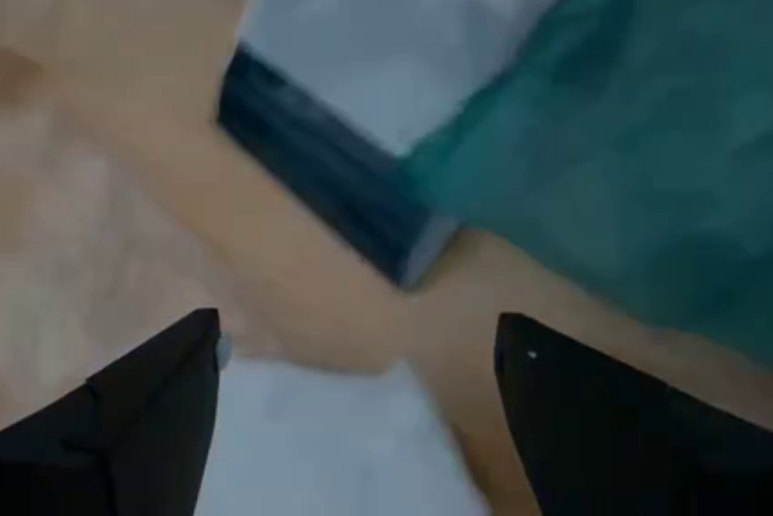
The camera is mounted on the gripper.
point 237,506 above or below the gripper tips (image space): below
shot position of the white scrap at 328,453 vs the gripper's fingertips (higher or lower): lower
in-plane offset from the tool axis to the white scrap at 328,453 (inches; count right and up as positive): (0, -2)
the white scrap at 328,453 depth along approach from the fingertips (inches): 1
